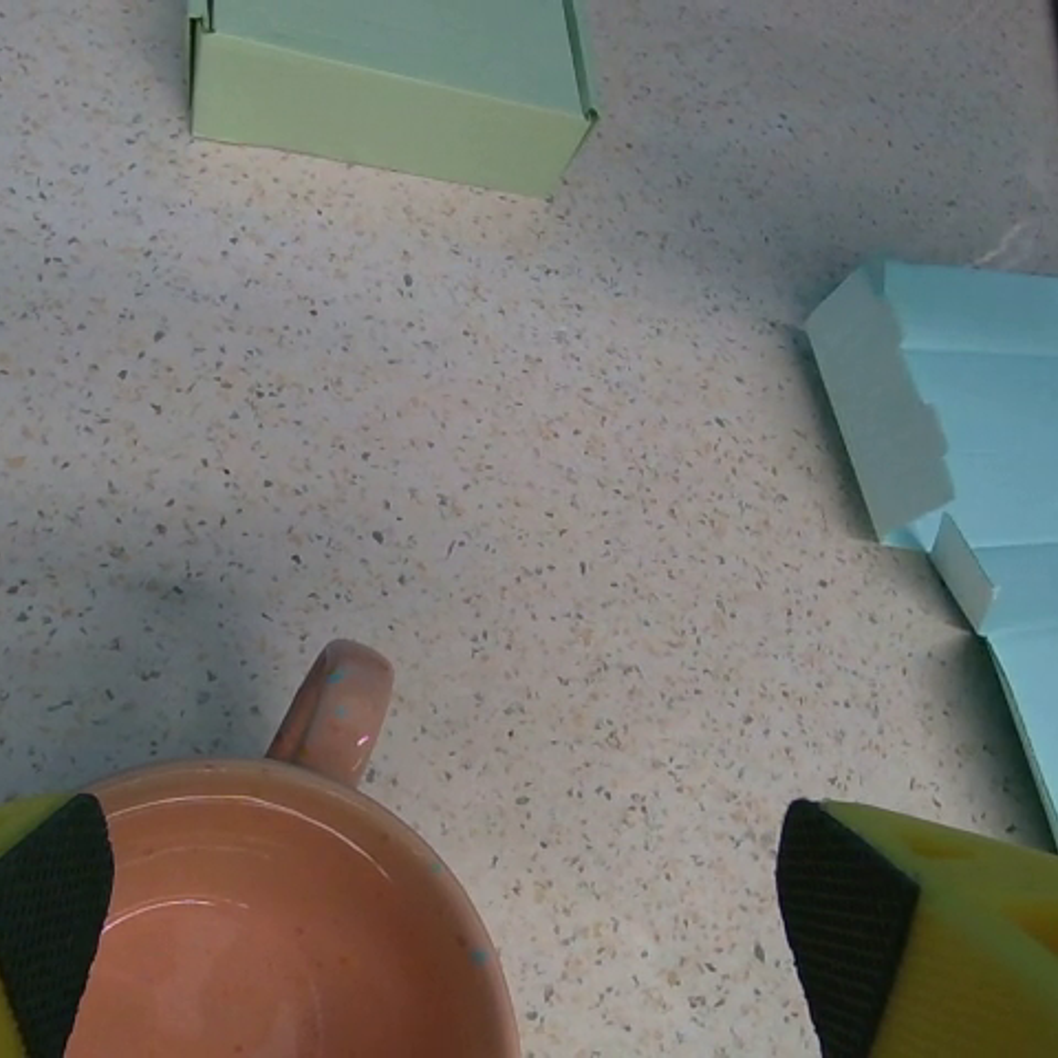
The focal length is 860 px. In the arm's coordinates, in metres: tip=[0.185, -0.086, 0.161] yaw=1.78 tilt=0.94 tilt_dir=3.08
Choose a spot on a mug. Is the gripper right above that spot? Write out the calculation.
Mug: at (258, 929)
Spot straight below the gripper: (275, 876)
Offset right in the picture ≈ 0.000 m
Offset up in the picture ≈ -0.010 m
Picture right, in the arm's axes = (cos(yaw), sin(yaw)) = (cos(1.78), sin(1.78)) = (-0.208, 0.978)
Picture up, in the arm's axes = (-sin(yaw), cos(yaw)) = (-0.978, -0.208)
Move = offset right × picture right + offset up × picture up = 0.000 × (-0.208, 0.978) + (-0.010) × (-0.978, -0.208) = (0.010, 0.002) m
Goal = tip + move = (0.185, -0.086) + (0.010, 0.002) = (0.195, -0.084) m
Distance to move = √(0.010² + 0.002²) = 0.010 m
Lined up (within 0.02 m)? 0.010 < 0.02, so yes
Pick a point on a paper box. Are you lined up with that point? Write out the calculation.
Paper box: at (1028, 508)
Spot straight below the gripper: (275, 876)
Offset right in the picture ≈ 0.334 m
Offset up in the picture ≈ 0.163 m
Picture right, in the arm's axes = (cos(yaw), sin(yaw)) = (cos(1.78), sin(1.78)) = (-0.208, 0.978)
Picture up, in the arm's axes = (-sin(yaw), cos(yaw)) = (-0.978, -0.208)
Move = offset right × picture right + offset up × picture up = 0.334 × (-0.208, 0.978) + 0.163 × (-0.978, -0.208) = (-0.229, 0.293) m
Goal = tip + move = (0.185, -0.086) + (-0.229, 0.293) = (-0.044, 0.207) m
Distance to move = √((-0.229)² + 0.293²) = 0.372 m
Lined up (within 0.02 m)? 0.372 ≥ 0.02, so no
